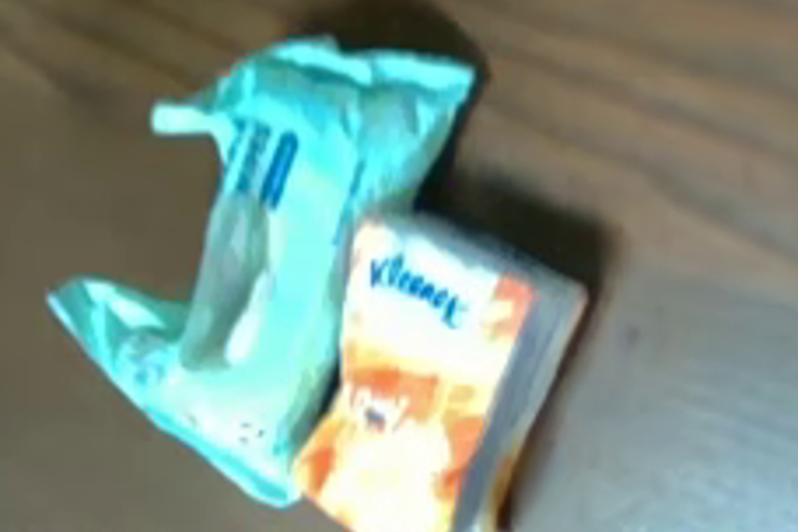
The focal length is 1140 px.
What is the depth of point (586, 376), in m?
0.270
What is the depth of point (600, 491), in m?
0.268
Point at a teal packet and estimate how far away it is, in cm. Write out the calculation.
Location: (327, 120)
Edges: (161, 424), (325, 41)
Size in the image = √((325 − 161)² + (424 − 41)²) = 417 px
Real size ≈ 10.6 cm
Distance from the camera = focal length × real size / size in the image = 1140 × 10.6 / 417 = 29.0 cm
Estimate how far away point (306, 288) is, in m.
0.274
